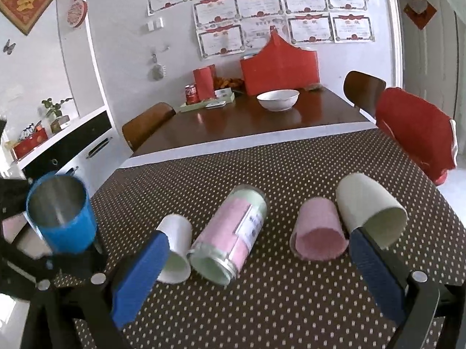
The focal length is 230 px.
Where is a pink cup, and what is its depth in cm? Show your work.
Position in the image: (318, 232)
Edges: (290, 239), (340, 222)
Apparent size = √((340 - 290)² + (239 - 222)²) = 53 px
Actual size ≈ 6.4 cm
Distance from the camera = focal length × actual size / apparent size = 230 × 6.4 / 53 = 27.8 cm
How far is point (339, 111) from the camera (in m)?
0.743
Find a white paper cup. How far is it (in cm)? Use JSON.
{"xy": [174, 247], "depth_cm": 25.5}
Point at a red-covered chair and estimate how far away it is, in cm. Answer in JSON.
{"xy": [416, 132], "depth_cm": 53.4}
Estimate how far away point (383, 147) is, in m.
0.484
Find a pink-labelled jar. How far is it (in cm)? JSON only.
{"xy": [230, 234], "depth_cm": 26.0}
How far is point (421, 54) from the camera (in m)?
1.574
